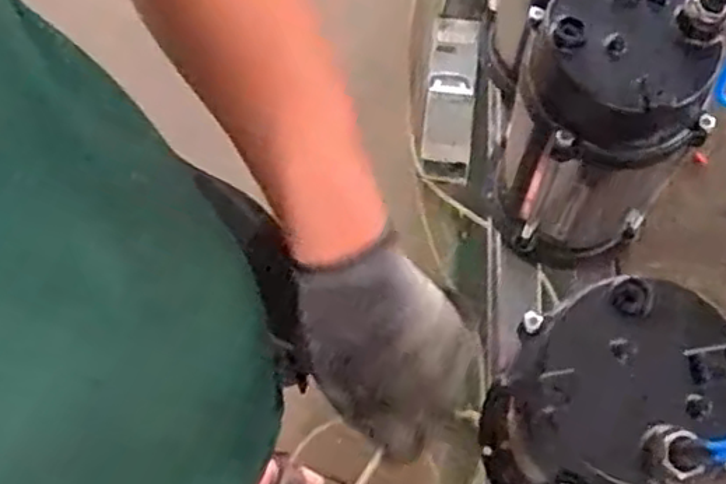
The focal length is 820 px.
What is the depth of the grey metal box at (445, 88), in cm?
155.7
